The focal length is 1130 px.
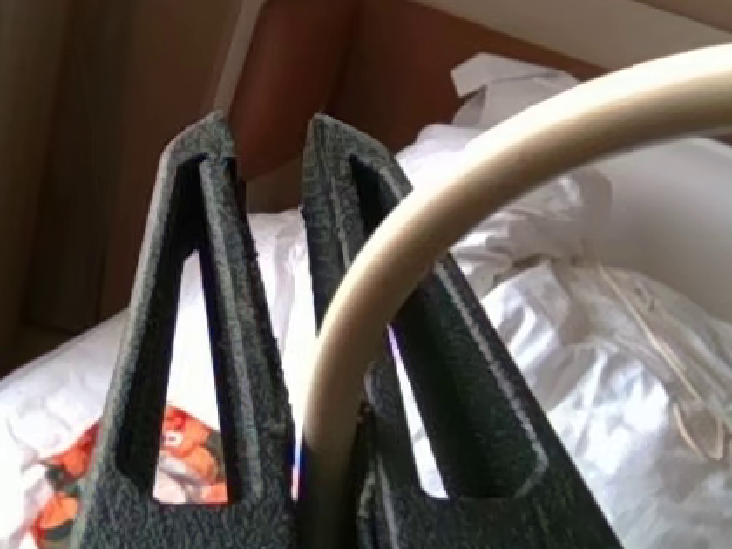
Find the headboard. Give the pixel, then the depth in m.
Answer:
[325, 54], 1.754 m

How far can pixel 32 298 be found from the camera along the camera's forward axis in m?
2.337

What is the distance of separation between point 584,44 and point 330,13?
0.384m

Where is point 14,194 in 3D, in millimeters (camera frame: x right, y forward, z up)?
(-691, 2124, 155)

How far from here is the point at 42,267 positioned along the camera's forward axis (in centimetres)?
231.5

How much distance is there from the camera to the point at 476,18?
5.443 ft

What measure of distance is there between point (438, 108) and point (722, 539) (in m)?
0.858

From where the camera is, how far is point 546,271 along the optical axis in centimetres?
117.2

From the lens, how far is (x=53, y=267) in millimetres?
2316

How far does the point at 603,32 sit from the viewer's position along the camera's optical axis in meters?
1.599

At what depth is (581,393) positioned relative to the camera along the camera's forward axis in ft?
3.582

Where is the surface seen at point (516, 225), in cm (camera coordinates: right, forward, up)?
(14.8, 118.3, 5.1)

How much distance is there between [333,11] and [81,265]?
0.894m

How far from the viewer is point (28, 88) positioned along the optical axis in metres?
2.066
